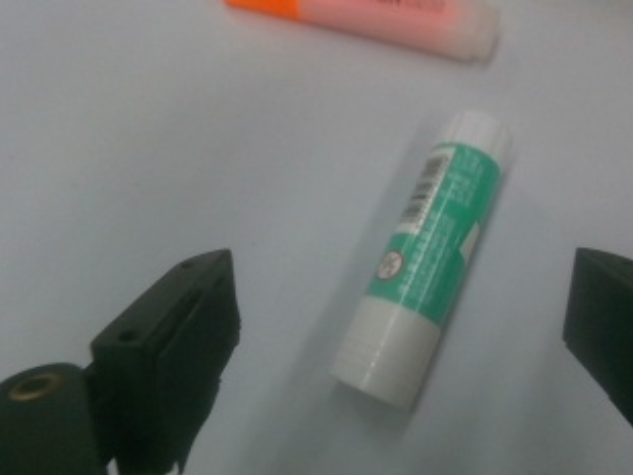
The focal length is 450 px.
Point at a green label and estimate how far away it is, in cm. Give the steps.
Position in the image: (427, 250)
Edges: (404, 213), (473, 244)
Apparent span = sqrt((473 - 404)**2 + (244 - 213)**2) = 76 px
Actual span ~ 2.3 cm
Depth = focal length * actual span / apparent span = 450 * 2.3 / 76 = 13.6 cm
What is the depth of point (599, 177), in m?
0.163
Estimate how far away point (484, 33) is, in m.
0.175
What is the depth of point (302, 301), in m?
0.153
